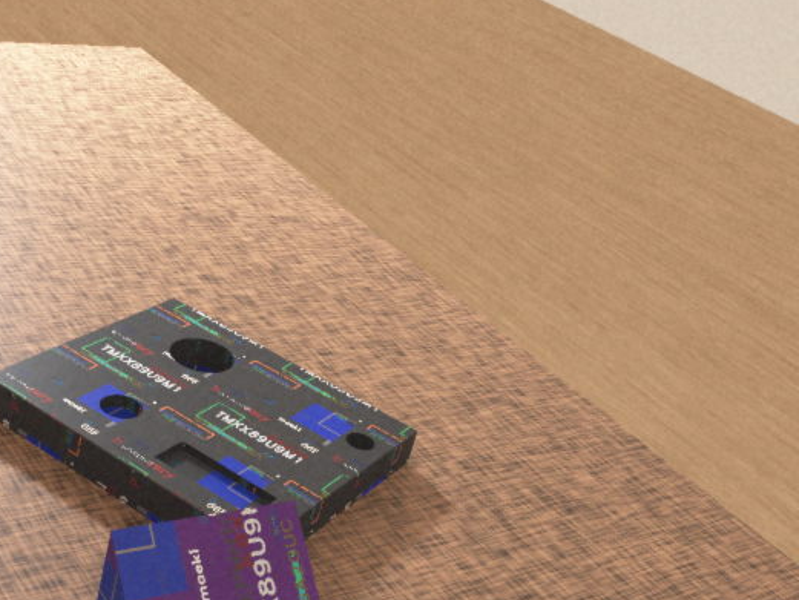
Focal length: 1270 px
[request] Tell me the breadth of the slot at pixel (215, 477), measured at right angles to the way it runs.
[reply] 0.8 inches
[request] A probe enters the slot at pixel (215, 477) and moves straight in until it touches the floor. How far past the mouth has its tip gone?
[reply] 0.2 inches
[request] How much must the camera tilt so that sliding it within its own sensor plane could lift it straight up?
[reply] 25 deg
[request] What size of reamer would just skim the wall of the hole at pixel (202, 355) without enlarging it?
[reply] 1.3 inches
